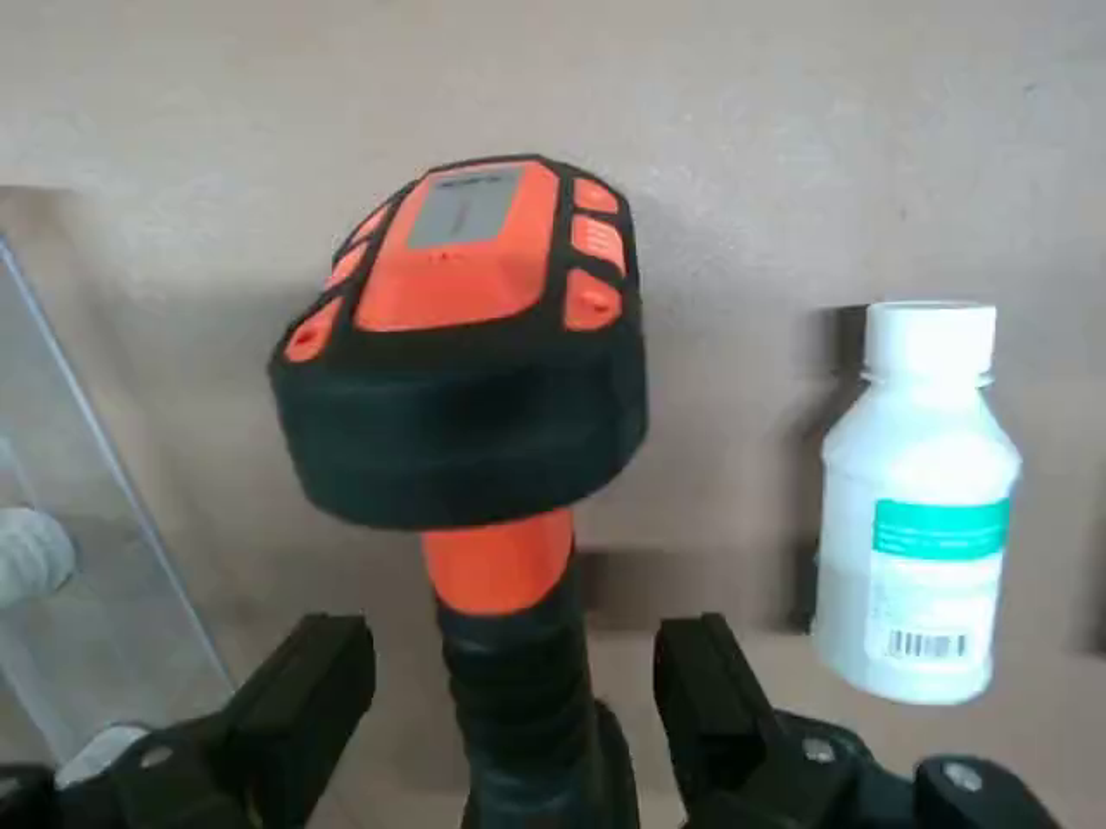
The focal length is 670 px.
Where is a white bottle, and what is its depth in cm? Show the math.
Position in the image: (923, 467)
Endpoints: (909, 701), (929, 303)
Size in pixels = sqrt((929 - 909)^2 + (701 - 303)^2) = 399 px
Real size ≈ 9.9 cm
Depth = focal length * real size / size in pixels = 670 * 9.9 / 399 = 16.6 cm
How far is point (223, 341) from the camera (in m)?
0.198
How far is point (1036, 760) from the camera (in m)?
0.221
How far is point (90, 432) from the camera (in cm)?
20.7
